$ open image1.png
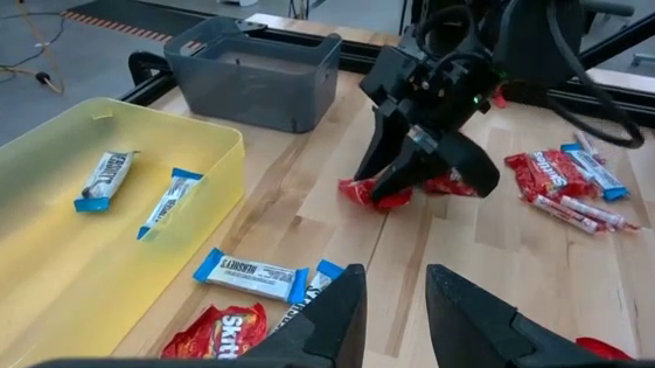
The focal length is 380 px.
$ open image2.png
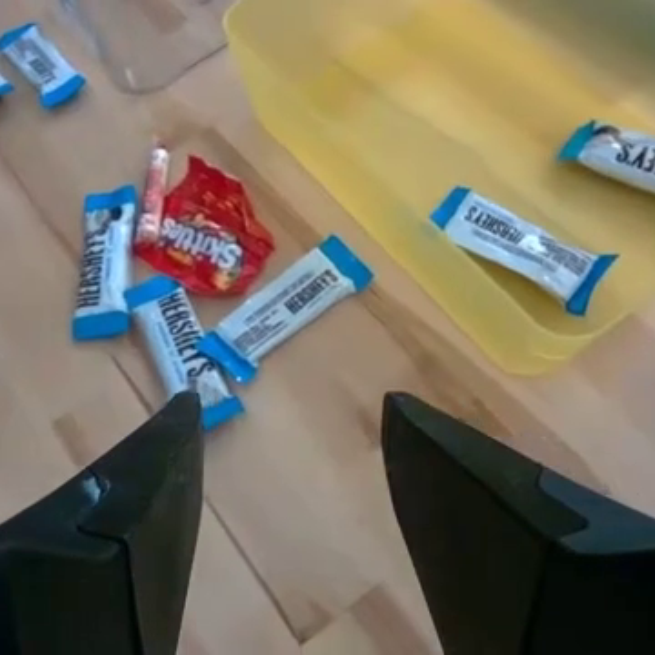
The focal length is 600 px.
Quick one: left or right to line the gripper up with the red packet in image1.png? left
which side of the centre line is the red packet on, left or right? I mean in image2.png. left
